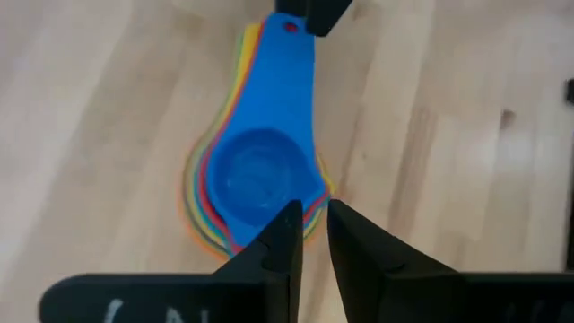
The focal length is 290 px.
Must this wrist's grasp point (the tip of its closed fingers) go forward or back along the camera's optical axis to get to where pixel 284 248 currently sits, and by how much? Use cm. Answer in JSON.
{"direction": "back", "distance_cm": 4.2}

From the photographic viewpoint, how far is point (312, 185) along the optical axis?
14.8 cm

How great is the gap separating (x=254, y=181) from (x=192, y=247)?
0.282 feet

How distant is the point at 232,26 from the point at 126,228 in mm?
168

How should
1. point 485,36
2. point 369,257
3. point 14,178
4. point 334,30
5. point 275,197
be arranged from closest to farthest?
point 369,257 < point 275,197 < point 14,178 < point 334,30 < point 485,36

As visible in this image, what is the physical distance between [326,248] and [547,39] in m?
0.326

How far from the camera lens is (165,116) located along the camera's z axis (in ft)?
0.680

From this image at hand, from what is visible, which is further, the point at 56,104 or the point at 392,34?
the point at 392,34

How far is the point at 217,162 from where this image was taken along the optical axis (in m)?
0.140

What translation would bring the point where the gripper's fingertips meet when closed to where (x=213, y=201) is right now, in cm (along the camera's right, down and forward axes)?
(-4.6, -0.1, 2.8)

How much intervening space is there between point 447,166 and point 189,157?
0.705 feet

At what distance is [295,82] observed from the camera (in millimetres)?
156

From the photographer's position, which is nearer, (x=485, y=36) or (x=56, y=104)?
(x=56, y=104)

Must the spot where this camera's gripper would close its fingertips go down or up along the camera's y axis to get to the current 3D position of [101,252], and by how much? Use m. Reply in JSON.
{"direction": "down", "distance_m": 0.038}

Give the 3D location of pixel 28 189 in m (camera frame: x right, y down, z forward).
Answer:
(-0.166, 0.016, 0.182)

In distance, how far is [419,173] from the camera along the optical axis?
0.246 meters

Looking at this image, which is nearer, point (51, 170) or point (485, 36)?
point (51, 170)

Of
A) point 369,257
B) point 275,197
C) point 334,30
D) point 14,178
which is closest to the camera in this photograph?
point 369,257

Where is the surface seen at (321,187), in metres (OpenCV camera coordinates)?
(0.016, 0.012, 0.148)

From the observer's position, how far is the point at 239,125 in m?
0.144

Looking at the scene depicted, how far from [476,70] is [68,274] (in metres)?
0.370

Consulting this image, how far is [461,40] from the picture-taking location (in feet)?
0.912

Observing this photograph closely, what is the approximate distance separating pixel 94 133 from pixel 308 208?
0.511 feet

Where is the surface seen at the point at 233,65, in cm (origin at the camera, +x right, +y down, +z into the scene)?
(-4.3, -7.7, 22.4)

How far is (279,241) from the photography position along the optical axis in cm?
7.0

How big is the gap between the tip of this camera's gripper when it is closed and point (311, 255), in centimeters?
11.7

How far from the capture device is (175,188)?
0.662 feet
